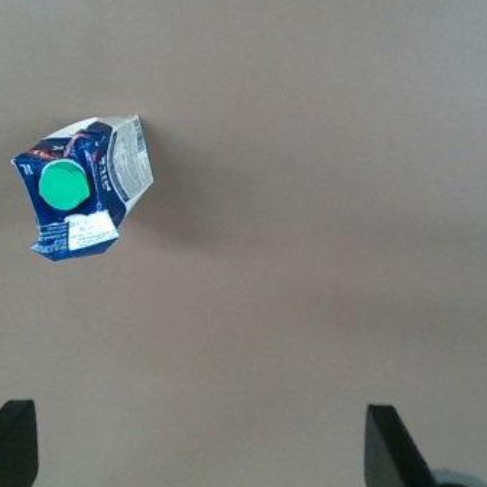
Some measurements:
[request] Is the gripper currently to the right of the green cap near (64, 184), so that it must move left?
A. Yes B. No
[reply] A. Yes
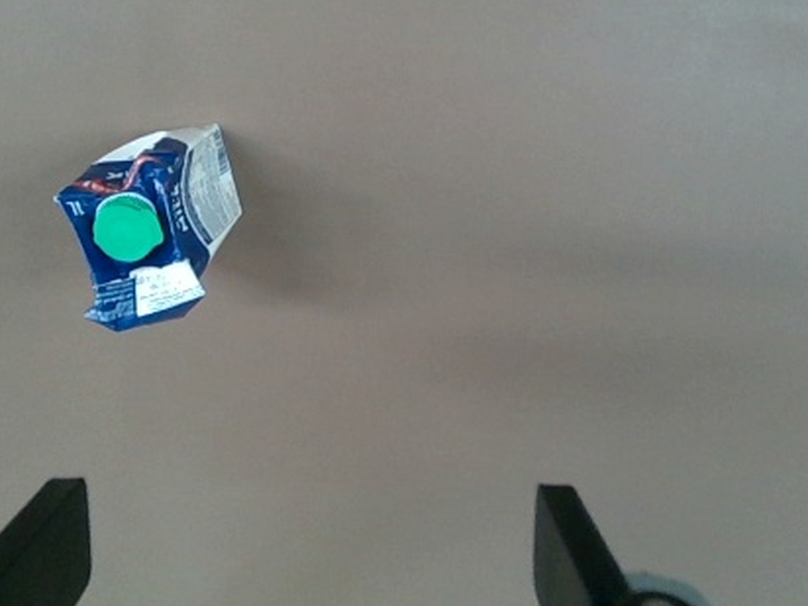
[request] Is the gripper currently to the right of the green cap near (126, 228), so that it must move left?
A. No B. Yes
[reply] B. Yes
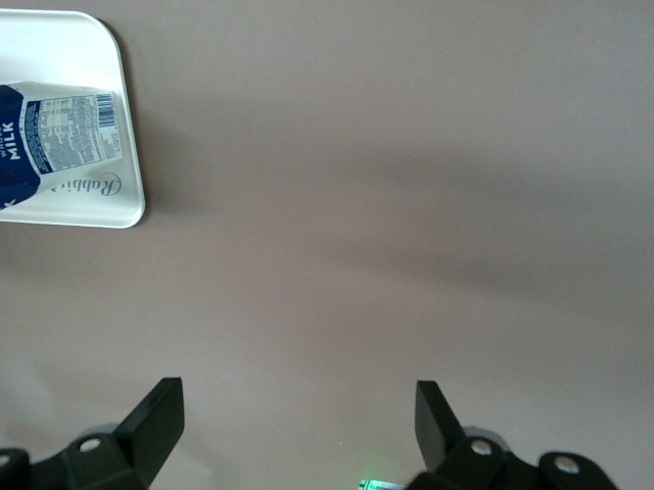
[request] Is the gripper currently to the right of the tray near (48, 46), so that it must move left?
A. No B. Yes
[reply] B. Yes
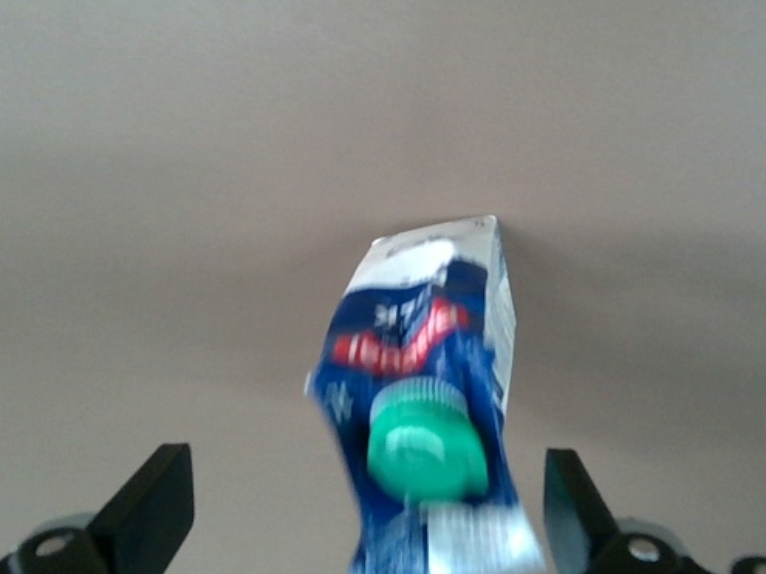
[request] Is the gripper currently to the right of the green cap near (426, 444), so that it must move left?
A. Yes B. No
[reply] B. No
